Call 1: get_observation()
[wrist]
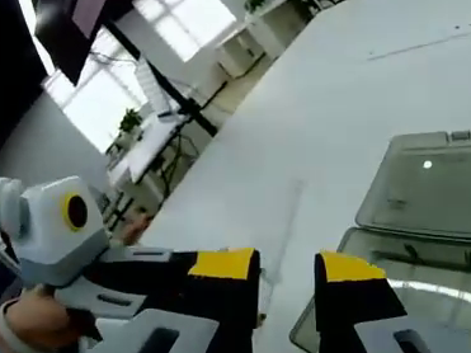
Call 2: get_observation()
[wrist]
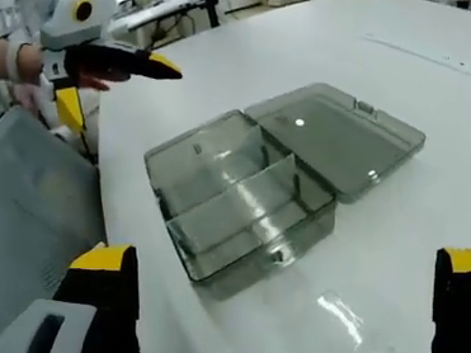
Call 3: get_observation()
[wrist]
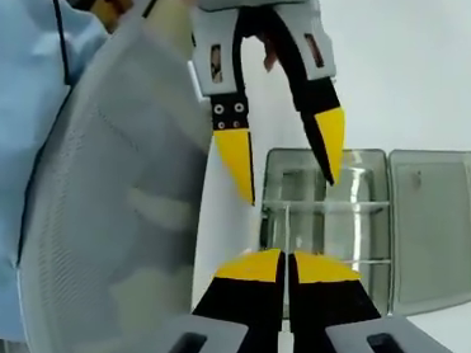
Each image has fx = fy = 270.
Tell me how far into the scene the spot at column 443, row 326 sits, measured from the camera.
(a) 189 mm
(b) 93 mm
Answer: (a) 189 mm
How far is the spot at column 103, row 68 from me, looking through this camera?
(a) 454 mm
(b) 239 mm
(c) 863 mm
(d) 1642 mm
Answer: (b) 239 mm
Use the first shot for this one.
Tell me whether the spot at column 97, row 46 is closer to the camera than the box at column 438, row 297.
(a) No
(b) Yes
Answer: (a) No
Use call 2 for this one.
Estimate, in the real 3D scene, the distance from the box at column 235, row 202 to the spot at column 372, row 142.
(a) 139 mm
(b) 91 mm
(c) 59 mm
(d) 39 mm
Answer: (a) 139 mm
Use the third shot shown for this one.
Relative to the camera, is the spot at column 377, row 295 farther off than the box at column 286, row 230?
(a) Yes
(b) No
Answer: (b) No
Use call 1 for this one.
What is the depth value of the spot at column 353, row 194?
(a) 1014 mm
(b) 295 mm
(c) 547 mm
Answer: (b) 295 mm
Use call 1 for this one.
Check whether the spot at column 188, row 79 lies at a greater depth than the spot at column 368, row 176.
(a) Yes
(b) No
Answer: (a) Yes
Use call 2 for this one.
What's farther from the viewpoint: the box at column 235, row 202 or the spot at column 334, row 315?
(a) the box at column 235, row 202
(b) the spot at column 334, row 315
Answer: (a) the box at column 235, row 202
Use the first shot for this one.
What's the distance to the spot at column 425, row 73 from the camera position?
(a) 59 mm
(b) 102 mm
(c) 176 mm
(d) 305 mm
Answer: (d) 305 mm
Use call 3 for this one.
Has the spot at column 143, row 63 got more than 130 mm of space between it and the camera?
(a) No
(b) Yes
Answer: (b) Yes
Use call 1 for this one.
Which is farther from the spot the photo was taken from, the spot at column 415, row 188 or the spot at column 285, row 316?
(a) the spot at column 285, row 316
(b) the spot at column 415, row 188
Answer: (a) the spot at column 285, row 316
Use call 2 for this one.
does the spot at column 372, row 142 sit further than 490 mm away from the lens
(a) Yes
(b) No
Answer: (b) No
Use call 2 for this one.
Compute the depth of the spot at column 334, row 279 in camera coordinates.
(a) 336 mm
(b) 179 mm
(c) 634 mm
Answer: (b) 179 mm
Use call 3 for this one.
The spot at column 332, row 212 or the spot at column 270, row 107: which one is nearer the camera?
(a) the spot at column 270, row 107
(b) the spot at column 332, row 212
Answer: (b) the spot at column 332, row 212
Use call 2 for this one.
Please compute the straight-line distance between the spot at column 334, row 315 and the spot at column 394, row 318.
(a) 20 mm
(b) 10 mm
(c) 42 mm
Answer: (c) 42 mm
